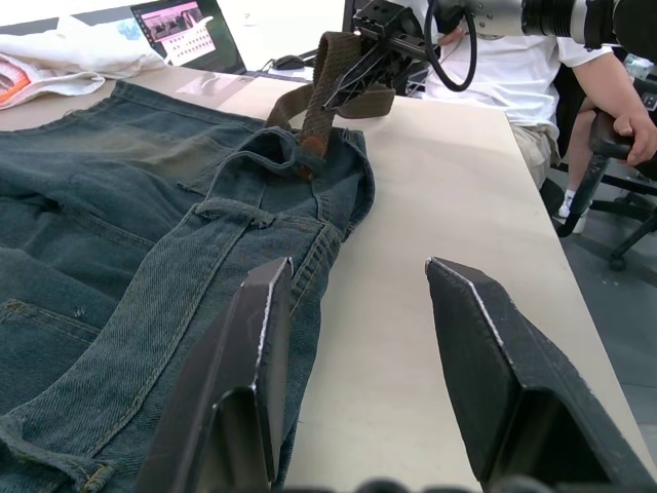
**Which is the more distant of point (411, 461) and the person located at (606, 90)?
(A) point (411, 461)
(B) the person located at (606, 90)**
B

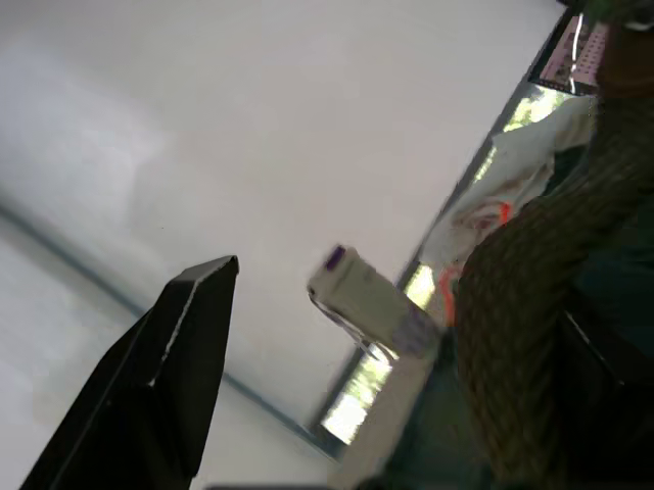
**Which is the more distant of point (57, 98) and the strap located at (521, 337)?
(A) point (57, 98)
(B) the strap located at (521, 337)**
A

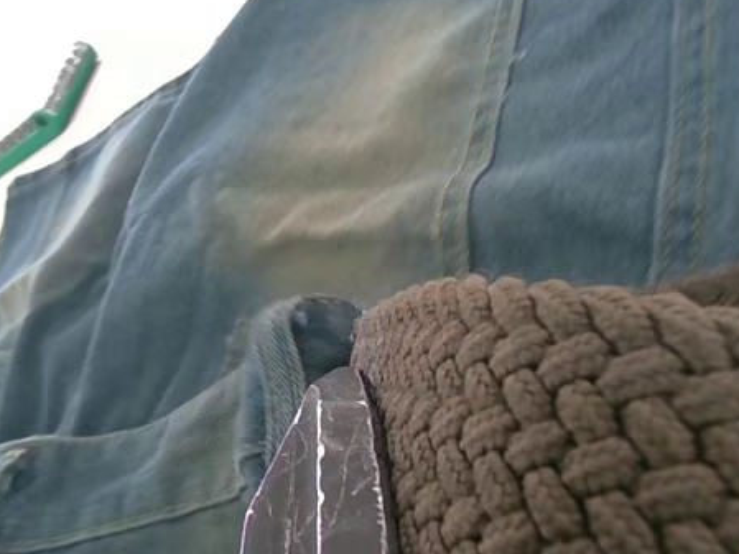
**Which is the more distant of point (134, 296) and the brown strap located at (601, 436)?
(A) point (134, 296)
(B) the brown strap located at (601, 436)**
A

